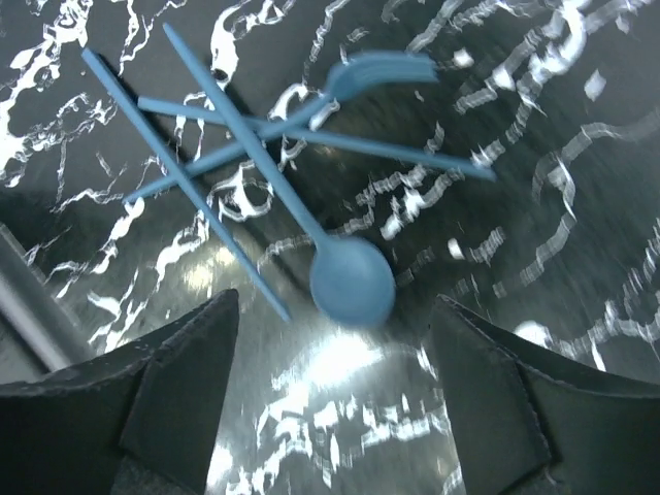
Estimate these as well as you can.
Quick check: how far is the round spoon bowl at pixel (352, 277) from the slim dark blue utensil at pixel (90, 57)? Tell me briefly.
Roughly 18.8 centimetres in a straight line.

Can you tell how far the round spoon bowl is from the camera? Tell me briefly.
About 20.1 centimetres.

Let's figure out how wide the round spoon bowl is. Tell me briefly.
Just about 4.2 centimetres.

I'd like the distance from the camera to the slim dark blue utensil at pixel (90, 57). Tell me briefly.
The depth is 22.0 centimetres.

